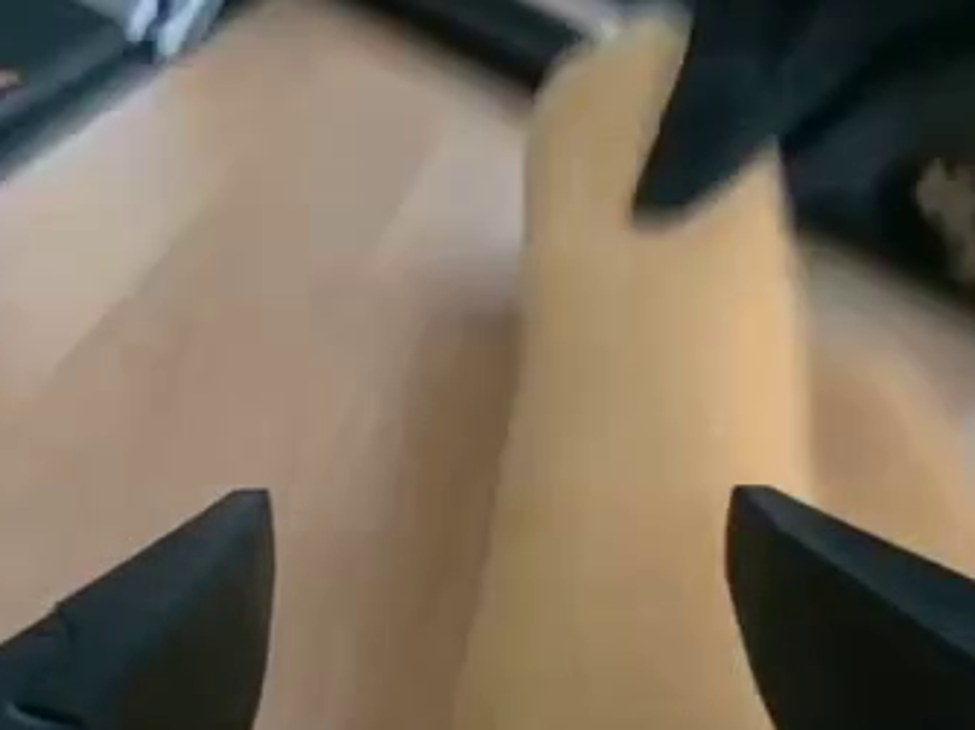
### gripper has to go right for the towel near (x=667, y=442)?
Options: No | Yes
Yes

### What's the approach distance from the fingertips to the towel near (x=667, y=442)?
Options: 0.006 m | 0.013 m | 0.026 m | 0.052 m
0.052 m

